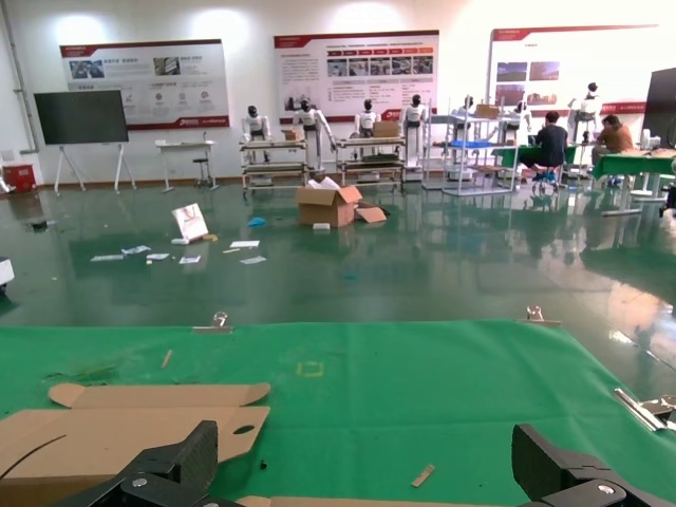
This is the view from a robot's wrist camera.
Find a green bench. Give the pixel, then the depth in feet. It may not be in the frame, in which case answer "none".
column 423, row 392, 1.9 feet
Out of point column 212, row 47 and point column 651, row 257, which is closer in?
Point column 651, row 257
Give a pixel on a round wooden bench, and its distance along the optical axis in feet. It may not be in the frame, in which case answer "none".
none
